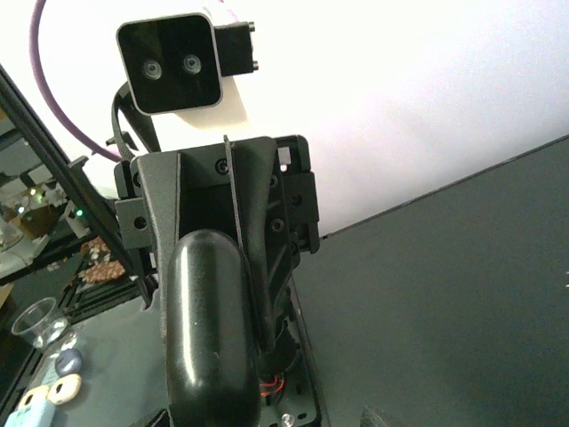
| point column 324, row 136 distance to camera | 26.7 inches |
| deeper of point column 86, row 170 and point column 367, row 172 | point column 367, row 172 |
| depth to point column 211, row 106 | 7.3 inches |
| distance from point column 211, row 106 to point column 496, row 136 | 27.4 inches |
| point column 341, row 262 distance from lens | 25.3 inches |
| depth to point column 496, row 136 | 28.8 inches |
| range to point column 494, row 335 | 17.4 inches |
